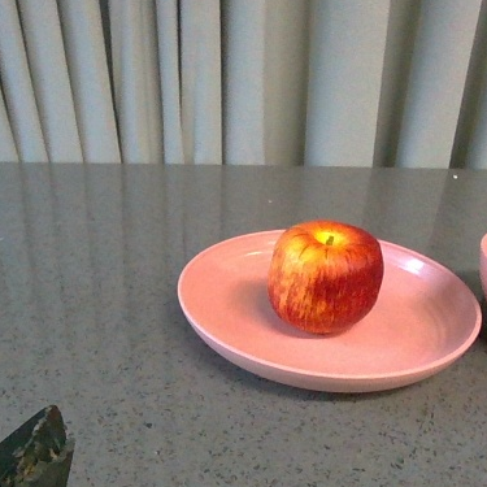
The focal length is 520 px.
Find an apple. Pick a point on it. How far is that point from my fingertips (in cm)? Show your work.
Where the fingertips would meet: pixel (271, 412), depth ≈ 10.2 cm
Apple: pixel (325, 274), depth ≈ 29.5 cm
Forward = object depth − fingertip depth = 29.5 − 10.2 = 19.3 cm
Right of the fingertips ≈ 4.8 cm
Down from the fingertips ≈ -3.8 cm
Distance = √(forward² + right² + down²) = √(19.3² + 4.8² + (-3.8)²) = 20.2 cm
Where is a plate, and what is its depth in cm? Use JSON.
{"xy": [411, 337], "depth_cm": 33.2}
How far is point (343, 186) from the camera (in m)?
0.65
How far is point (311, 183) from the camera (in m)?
0.66
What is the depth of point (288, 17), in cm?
64.0
